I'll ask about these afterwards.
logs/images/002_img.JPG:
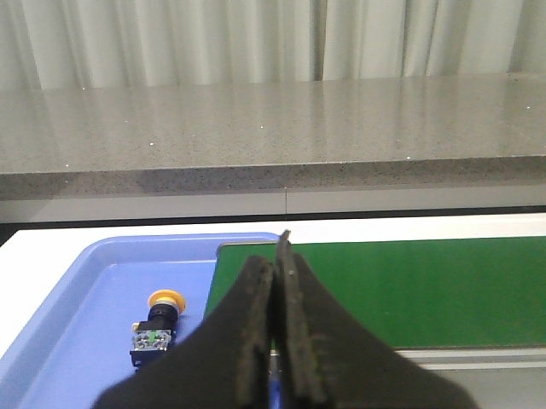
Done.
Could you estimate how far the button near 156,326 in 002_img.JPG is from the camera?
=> 403 mm
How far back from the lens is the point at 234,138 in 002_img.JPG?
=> 717 mm
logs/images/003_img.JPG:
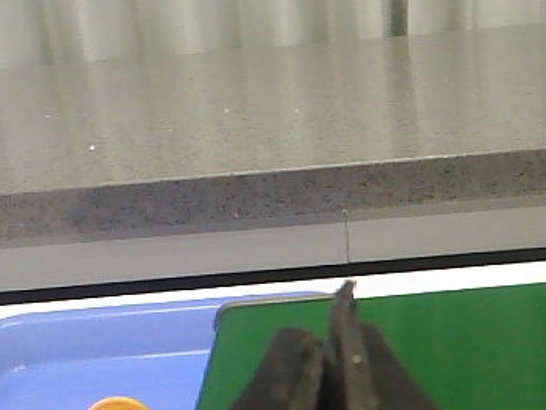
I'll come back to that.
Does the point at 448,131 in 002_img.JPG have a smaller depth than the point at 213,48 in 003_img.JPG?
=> yes
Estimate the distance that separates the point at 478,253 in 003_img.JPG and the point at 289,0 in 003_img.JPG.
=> 624 mm
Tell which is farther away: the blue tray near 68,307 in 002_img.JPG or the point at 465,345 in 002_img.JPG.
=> the blue tray near 68,307 in 002_img.JPG
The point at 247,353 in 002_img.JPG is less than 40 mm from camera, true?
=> no
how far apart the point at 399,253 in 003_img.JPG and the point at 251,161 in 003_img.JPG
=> 140 mm
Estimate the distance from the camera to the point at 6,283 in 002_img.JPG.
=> 522 mm
